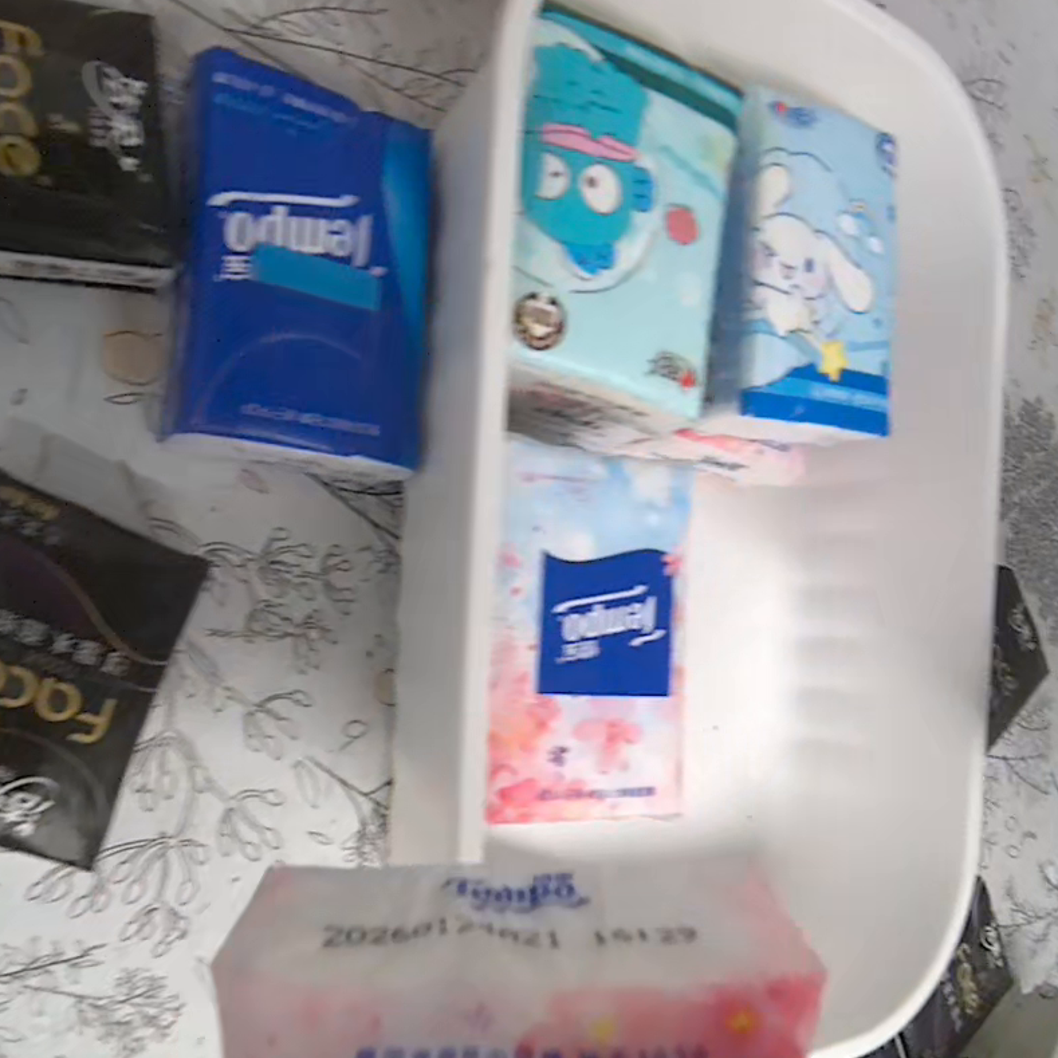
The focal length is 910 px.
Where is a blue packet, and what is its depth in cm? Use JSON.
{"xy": [297, 377], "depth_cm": 19.0}
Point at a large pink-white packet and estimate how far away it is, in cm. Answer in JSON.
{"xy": [511, 1054], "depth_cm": 6.9}
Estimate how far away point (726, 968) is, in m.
0.073
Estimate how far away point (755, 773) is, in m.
0.296
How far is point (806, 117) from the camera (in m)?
0.216
